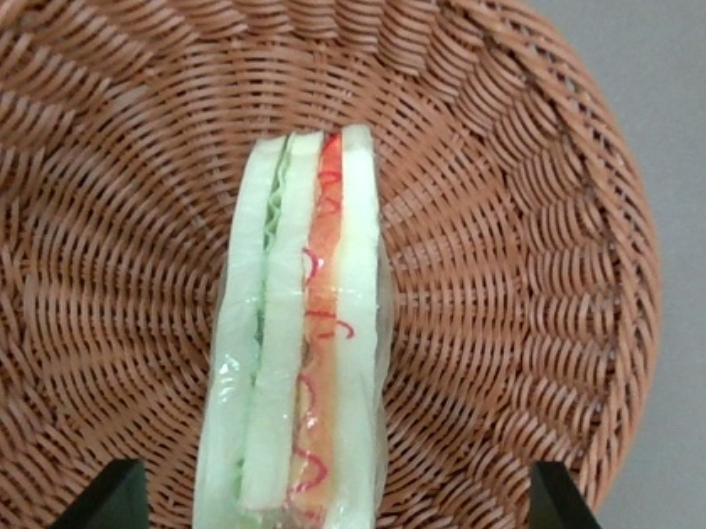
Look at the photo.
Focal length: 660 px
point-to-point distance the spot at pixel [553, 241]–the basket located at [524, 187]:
2.5 centimeters
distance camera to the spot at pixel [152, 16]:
25.0 centimeters
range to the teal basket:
no teal basket in this image
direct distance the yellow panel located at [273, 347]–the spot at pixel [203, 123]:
not in the image
